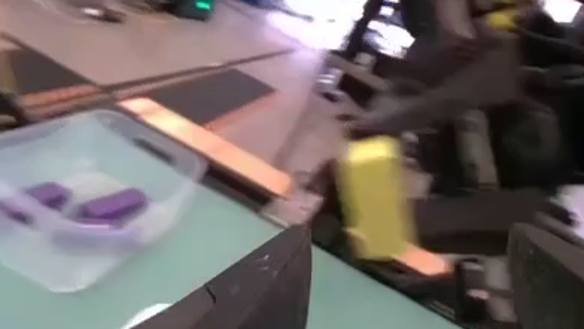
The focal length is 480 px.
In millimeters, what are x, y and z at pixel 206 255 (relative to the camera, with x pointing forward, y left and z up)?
(551, 92, -101)

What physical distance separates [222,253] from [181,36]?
3846mm

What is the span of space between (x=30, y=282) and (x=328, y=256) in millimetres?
329

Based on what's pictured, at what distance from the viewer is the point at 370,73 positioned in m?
1.083

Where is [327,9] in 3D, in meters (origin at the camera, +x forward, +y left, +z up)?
(5.182, -0.389, 1.660)

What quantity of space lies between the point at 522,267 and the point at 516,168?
0.410ft

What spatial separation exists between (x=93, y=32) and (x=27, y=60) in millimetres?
774

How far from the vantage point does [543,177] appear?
19.9 cm

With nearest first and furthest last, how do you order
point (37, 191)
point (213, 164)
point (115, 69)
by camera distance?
1. point (37, 191)
2. point (213, 164)
3. point (115, 69)

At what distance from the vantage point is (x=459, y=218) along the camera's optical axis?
0.186 m

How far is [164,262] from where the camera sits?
52.1 cm

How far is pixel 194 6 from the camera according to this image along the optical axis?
477.7 centimetres

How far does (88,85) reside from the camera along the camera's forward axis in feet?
9.228

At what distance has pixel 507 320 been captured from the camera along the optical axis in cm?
21.1

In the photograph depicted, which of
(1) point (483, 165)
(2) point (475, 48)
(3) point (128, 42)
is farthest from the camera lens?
(3) point (128, 42)

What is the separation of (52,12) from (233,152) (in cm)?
325.5

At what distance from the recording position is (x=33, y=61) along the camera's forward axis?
2.783 meters

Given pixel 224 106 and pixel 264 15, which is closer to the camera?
pixel 224 106

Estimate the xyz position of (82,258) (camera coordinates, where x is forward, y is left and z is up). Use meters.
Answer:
(0.432, 0.173, -0.079)

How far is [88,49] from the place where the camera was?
3.202 metres

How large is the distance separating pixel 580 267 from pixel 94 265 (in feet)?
1.437

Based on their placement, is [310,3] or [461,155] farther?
[310,3]
